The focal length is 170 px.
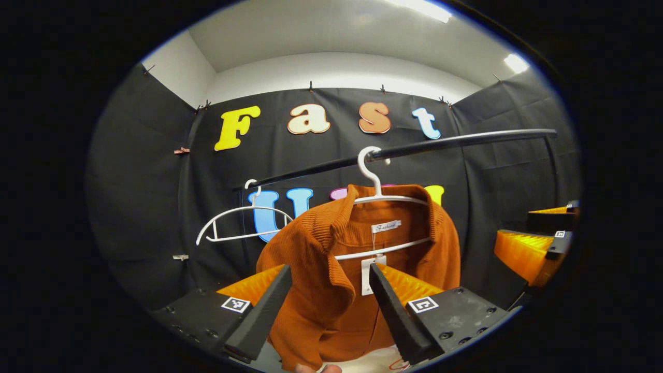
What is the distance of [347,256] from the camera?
260 millimetres

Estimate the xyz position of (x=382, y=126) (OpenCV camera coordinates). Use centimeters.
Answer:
(30.7, -42.9, 88.4)

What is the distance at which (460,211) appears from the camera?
2.733 feet

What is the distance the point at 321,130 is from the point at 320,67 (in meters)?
0.837

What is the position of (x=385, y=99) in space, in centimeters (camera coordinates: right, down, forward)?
(36.5, -68.2, 90.9)

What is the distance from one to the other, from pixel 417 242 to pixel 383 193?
5.03 inches

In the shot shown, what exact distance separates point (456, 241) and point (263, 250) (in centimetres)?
38.1

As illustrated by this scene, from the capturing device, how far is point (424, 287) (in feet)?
0.268

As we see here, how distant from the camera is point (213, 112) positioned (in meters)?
0.838

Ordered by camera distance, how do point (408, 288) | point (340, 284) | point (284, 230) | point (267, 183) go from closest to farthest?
point (408, 288) < point (340, 284) < point (284, 230) < point (267, 183)

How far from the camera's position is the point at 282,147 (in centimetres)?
84.8

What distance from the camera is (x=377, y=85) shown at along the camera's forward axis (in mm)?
992

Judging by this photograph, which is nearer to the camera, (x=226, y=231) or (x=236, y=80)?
(x=226, y=231)

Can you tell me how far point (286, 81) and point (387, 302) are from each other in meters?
1.422

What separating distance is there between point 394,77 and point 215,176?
62.11 inches

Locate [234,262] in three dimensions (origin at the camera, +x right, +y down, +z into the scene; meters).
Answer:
(-0.540, 0.463, 0.733)

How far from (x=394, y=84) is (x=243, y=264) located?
5.732 ft

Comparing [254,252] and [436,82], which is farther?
[436,82]

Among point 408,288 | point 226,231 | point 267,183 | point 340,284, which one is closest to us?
point 408,288

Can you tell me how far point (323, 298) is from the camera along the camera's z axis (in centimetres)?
19.8

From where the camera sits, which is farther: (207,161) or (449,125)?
(449,125)

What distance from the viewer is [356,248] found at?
26.8 centimetres

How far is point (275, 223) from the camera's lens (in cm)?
78.5
